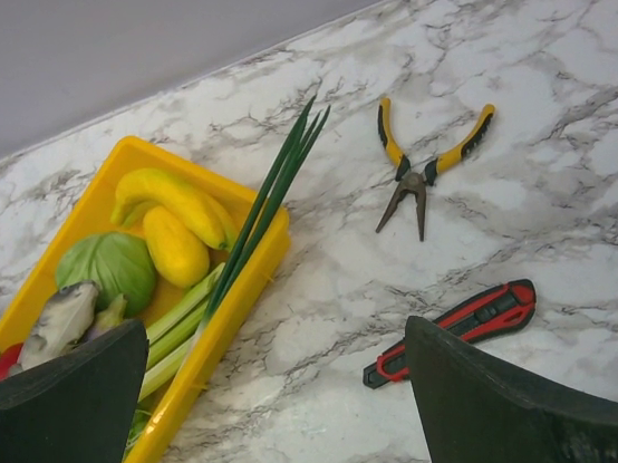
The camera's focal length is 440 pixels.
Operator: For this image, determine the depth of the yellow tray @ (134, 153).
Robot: Around 19.7 in
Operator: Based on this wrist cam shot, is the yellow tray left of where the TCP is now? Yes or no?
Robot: Yes
